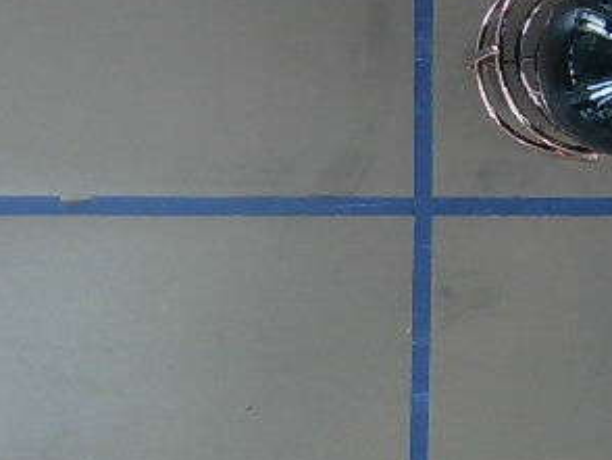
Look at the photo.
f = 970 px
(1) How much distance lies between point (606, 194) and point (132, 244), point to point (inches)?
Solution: Close to 9.9 inches.
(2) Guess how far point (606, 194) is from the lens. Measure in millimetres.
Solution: Maybe 506 millimetres.
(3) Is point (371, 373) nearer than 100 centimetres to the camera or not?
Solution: yes
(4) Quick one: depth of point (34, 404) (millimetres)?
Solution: The depth is 527 millimetres.
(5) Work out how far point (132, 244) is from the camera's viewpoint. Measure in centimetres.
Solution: I'd estimate 51.6 centimetres.
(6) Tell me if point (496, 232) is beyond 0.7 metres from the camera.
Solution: no
